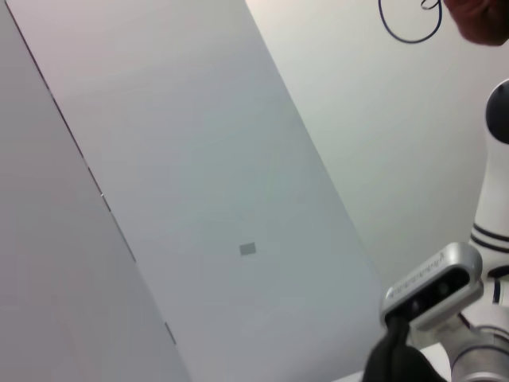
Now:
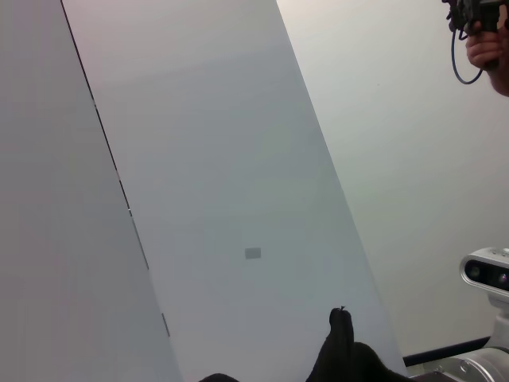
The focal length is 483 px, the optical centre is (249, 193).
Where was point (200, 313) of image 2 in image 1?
[203, 317]
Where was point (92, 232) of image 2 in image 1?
[83, 255]
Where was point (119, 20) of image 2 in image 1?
[75, 25]
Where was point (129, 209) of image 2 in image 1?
[115, 222]
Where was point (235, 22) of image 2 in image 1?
[198, 14]
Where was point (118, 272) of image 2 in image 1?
[115, 290]
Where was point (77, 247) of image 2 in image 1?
[70, 274]
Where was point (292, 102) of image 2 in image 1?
[267, 91]
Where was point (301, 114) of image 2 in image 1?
[277, 104]
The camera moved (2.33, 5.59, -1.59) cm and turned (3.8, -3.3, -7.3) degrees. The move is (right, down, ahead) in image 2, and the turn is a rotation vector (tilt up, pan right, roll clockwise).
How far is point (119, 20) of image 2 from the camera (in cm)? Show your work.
Match in image 1: (75, 25)
Lens distortion: small
Corrected for the turn = (75, 25) rotated by (-3.8, 3.3, 7.3) degrees = (129, 45)
Disparity in y = 45 − 20 = 25 px
Pixels from centre = 45 − 193 = -148 px
Depth = (focal length × move down − pixels from centre × move ahead) ÷ disparity = (483 × 5.59 − (-148) × (-1.59)) ÷ 25 = (2699.97 − 235.32) ÷ 25 = 2464.65 ÷ 25 = 98.6 cm
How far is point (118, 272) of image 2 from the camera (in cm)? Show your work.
Match in image 1: (115, 290)
Lens distortion: small
Corrected for the turn = (115, 290) rotated by (-3.8, 3.3, 7.3) degrees = (130, 306)
Disparity in y = 306 − 272 = 34 px
Pixels from centre = 306 − 193 = 113 px
Depth = (focal length × move down − pixels from centre × move ahead) ÷ disparity = (483 × 5.59 − 113 × (-1.59)) ÷ 34 = (2699.97 − (-179.67)) ÷ 34 = 2879.64 ÷ 34 = 84.7 cm
